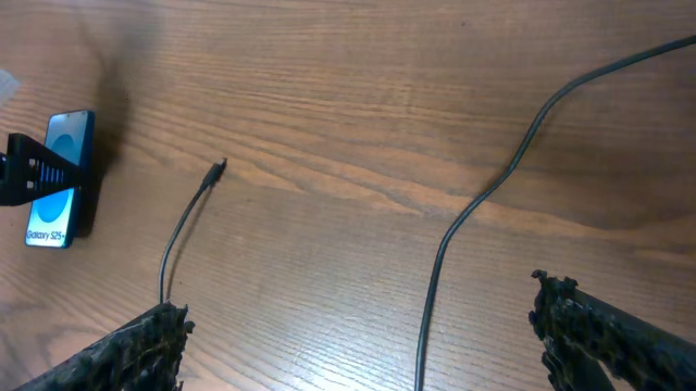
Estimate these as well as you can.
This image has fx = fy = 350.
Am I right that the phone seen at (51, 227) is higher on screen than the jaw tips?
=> Yes.
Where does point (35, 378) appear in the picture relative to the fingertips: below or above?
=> Point (35, 378) appears below the fingertips in the picture.
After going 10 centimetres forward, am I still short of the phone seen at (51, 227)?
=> yes
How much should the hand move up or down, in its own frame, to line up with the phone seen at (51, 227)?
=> Move 11.6 centimetres down.
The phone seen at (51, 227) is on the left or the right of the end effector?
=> I'd say left.
